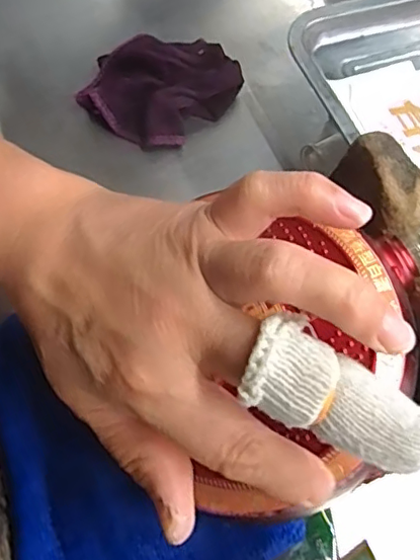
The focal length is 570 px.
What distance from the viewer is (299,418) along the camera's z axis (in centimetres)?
17.2

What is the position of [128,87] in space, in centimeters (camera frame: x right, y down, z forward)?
(-6.2, -14.5, 41.3)

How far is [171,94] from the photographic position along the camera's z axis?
1.325 ft

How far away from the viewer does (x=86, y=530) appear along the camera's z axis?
0.268 m

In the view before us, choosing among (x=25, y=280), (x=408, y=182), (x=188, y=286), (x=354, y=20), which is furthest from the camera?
(x=354, y=20)

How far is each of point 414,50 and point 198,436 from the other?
1.183ft

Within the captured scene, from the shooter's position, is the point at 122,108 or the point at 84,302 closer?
the point at 84,302

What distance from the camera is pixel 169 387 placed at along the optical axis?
0.611 ft

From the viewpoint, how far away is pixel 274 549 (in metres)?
0.278

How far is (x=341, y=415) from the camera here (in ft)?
0.564

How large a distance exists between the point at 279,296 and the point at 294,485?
0.072 meters

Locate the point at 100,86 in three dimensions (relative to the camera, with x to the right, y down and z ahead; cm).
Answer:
(-8.3, -14.7, 41.6)

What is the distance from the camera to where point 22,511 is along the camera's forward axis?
26.8 cm

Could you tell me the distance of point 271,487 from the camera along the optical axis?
0.201 m

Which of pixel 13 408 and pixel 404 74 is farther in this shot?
pixel 404 74

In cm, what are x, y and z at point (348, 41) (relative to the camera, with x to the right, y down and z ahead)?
(10.4, -17.9, 40.2)

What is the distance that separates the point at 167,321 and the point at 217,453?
4.5 centimetres

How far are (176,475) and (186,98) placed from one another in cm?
28.3

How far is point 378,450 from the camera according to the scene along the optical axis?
175mm

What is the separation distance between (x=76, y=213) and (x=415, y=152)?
0.250 m

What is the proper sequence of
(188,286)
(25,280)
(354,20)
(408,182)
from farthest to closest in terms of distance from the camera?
(354,20)
(408,182)
(25,280)
(188,286)

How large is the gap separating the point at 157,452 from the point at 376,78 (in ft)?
1.027
